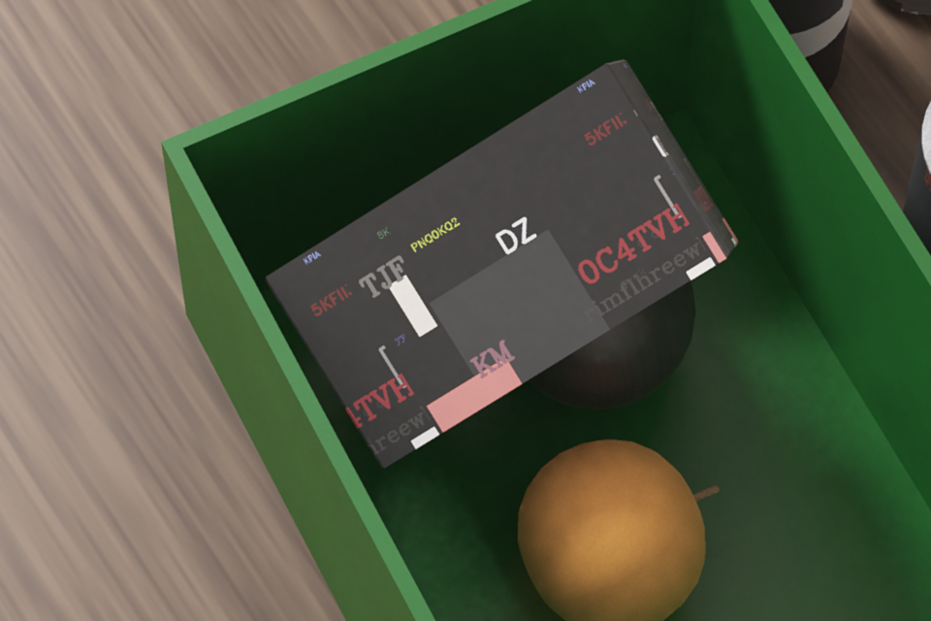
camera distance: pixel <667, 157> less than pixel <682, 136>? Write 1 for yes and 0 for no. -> 1
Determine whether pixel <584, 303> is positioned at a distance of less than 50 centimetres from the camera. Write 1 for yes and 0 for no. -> 0
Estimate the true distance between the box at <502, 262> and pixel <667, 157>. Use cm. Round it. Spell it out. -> six centimetres
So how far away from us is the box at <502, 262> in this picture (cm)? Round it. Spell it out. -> one hundred twelve centimetres
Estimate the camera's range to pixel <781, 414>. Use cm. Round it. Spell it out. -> one hundred twenty-three centimetres
